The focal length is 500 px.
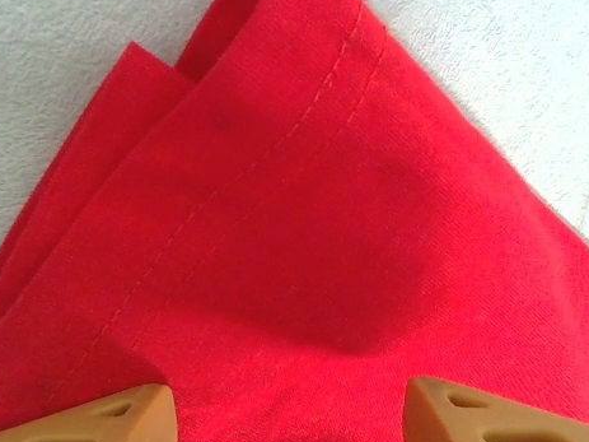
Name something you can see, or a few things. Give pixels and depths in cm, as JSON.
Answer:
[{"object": "t-shirt", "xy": [312, 237], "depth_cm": 9.7}]

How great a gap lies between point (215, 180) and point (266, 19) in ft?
0.092

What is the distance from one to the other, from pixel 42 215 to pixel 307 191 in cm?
4.6

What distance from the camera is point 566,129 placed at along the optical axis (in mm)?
127

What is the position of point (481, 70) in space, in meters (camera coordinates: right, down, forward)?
(0.042, -0.033, 0.111)

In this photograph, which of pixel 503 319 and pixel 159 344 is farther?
pixel 503 319

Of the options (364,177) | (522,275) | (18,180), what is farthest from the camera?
(522,275)

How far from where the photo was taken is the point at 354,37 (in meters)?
0.089

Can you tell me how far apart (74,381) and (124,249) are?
2.4 cm

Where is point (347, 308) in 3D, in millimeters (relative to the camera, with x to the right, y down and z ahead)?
(11, 18, 104)

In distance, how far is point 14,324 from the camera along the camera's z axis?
7.7cm

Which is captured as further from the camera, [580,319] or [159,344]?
[580,319]

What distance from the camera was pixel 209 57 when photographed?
0.081 m

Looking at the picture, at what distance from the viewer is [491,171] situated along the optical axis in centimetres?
11.2

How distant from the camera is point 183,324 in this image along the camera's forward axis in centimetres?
8.9

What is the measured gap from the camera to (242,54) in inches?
3.21

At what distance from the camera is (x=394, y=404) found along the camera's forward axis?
0.117 m

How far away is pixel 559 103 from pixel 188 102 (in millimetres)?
94
